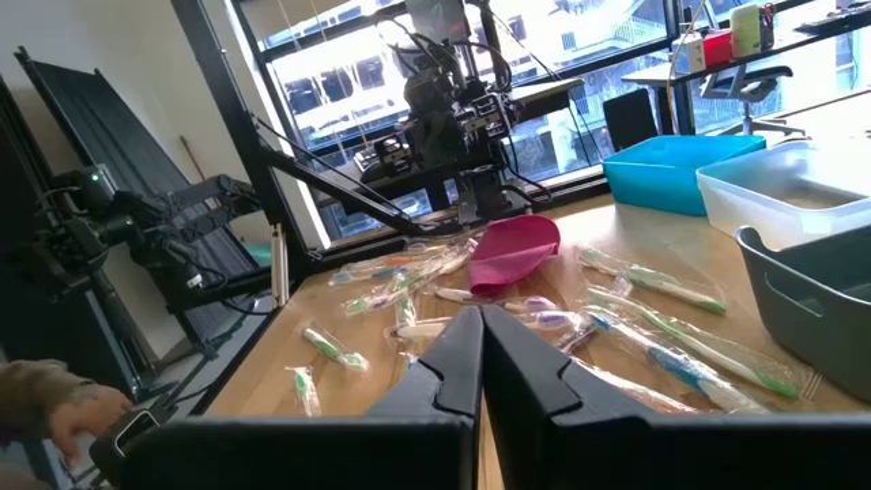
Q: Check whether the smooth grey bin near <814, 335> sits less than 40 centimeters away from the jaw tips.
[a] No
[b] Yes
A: b
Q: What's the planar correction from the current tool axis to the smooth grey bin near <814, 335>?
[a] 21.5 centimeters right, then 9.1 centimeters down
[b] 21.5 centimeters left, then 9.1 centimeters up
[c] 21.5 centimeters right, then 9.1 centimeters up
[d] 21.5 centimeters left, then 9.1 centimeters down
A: a
